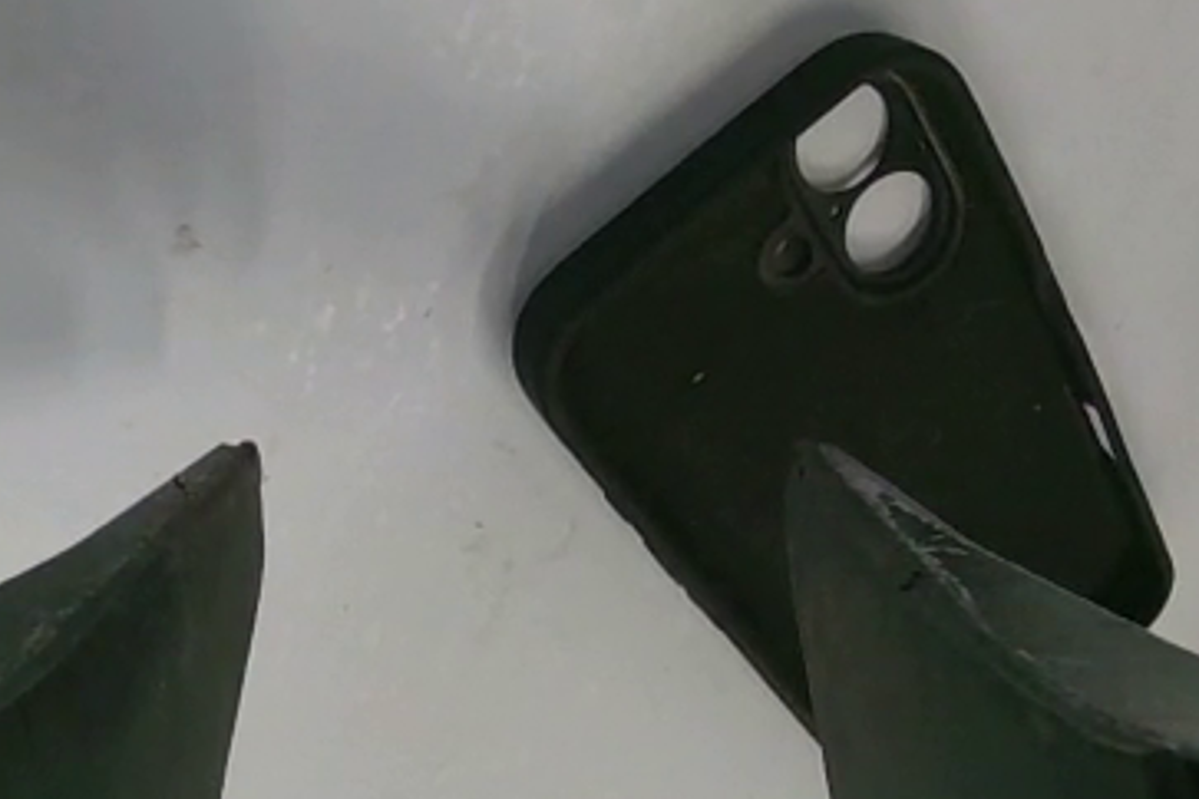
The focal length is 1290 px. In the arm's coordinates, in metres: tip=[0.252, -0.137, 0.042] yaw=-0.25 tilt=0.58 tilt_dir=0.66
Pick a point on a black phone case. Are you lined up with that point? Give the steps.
Black phone case: pixel (708, 338)
Where the gripper would land: (422, 345)
Gap right in the picture: about 0.041 m
Gap up in the picture: about -0.003 m
Picture right, in the arm's axes = (cos(yaw), sin(yaw)) = (cos(-0.25), sin(-0.25)) = (0.969, -0.247)
Picture up, in the arm's axes = (-sin(yaw), cos(yaw)) = (0.247, 0.969)
Move = gap right * picture right + gap up * picture up = 0.041 * (0.969, -0.247) + (-0.003) * (0.247, 0.969) = (0.039, -0.013) m
New position = tip + move = (0.252, -0.137) + (0.039, -0.013) = (0.291, -0.150) m
Length of the move = sqrt(0.039^2 + (-0.013)^2) = 0.041 m
Lined up (within 0.02 m)? 0.041 >= 0.02, so no
